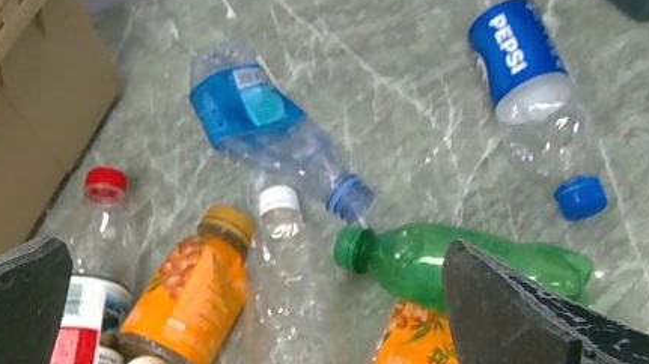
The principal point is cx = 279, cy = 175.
Q1. How far is the blue label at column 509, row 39 from the closed-fingertip point along each camera axis (x right, y down, z forward)? Report x, y, z in inches, measured from the fingertips.
A1. (6.9, -4.6, 12.9)

Q2. Write the position of the crushed green bottle relative to the camera as x, y, z, in inches, using the axes x right, y down, z forward.
A2. (3.0, 2.0, 16.2)

